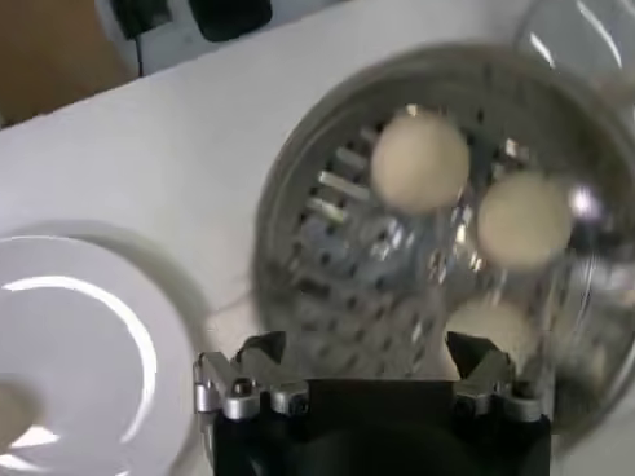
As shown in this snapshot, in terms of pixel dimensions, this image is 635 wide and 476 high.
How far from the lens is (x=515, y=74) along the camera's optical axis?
317mm

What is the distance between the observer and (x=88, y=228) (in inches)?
19.00

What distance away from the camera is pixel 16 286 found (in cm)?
47.8

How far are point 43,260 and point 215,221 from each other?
0.184 meters

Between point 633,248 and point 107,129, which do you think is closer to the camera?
point 633,248

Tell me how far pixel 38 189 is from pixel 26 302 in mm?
123

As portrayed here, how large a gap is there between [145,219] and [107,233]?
43 millimetres

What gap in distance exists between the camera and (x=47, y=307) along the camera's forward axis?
1.579 ft

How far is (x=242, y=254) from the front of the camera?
49.1 centimetres

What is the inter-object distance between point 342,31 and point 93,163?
31.8 cm

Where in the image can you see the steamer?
(318, 247)

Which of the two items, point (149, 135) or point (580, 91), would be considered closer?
point (580, 91)

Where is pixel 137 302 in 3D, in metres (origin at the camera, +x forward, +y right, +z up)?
(0.482, -0.198, -0.071)

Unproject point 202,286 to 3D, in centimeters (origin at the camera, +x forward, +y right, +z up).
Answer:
(48.9, -12.9, -5.5)

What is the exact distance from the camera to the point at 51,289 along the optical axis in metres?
0.481

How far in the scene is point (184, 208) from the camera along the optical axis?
0.488 metres

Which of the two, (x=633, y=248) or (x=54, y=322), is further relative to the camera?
(x=54, y=322)

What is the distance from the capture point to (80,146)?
0.481 meters
